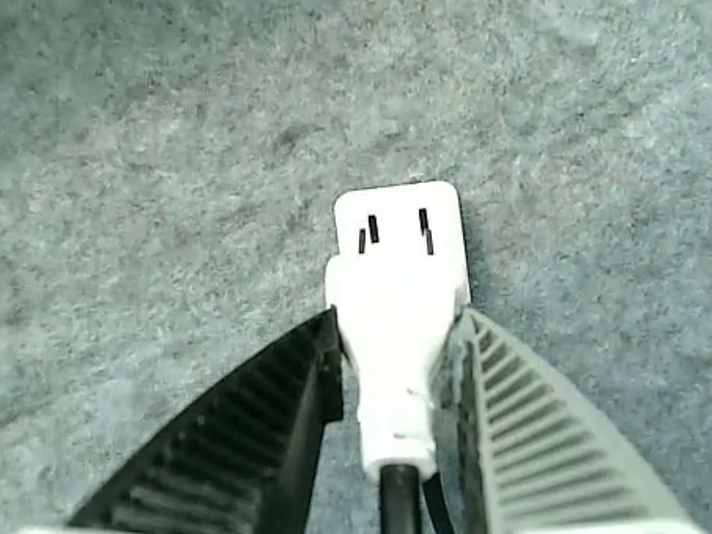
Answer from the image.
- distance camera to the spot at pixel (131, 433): 7.5 inches.
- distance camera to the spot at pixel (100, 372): 7.4 inches.
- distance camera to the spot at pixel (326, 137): 7.2 inches.
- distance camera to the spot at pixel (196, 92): 7.1 inches.
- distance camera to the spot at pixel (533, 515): 3.3 inches.
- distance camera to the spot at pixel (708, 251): 7.5 inches.
